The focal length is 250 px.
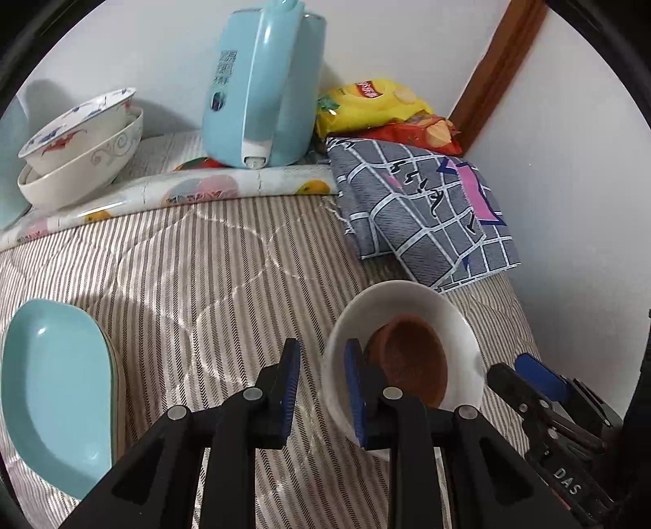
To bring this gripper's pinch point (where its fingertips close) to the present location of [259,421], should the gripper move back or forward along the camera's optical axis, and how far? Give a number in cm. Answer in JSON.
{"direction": "back", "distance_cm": 6.1}

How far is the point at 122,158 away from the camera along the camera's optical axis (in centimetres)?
18.4

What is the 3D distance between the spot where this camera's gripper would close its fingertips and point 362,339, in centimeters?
3.9

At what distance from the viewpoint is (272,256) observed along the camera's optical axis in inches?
8.77

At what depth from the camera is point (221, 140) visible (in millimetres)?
231

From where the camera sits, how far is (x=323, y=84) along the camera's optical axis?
12.30 inches

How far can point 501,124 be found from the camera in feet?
1.112

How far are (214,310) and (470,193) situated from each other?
33.5 centimetres

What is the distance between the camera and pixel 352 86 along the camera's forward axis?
0.291 m

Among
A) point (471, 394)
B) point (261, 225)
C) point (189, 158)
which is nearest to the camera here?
point (471, 394)

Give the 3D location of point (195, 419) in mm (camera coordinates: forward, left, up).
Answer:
(67, 42, -45)

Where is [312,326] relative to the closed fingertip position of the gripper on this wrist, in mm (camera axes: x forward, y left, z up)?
(68, 7, 1)

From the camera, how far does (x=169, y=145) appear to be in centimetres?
27.2

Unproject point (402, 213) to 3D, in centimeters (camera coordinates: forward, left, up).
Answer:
(20.6, -7.1, 6.1)

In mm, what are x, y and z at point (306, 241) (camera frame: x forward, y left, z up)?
(241, 14, 41)

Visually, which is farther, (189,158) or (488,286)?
(488,286)

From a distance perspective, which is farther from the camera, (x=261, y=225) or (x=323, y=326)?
(x=261, y=225)

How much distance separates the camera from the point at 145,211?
0.208 m

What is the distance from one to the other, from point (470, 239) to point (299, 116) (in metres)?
0.251

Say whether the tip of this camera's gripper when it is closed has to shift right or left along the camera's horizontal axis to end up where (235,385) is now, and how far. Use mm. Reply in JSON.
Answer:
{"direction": "left", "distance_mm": 61}

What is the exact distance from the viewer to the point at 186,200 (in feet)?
0.708

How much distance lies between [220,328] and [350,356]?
4.54 inches

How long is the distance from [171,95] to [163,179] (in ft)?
0.610

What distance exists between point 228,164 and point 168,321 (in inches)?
7.44

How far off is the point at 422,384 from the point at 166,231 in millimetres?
253

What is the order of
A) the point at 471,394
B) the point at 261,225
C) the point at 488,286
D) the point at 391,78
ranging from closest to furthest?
the point at 471,394 < the point at 261,225 < the point at 488,286 < the point at 391,78
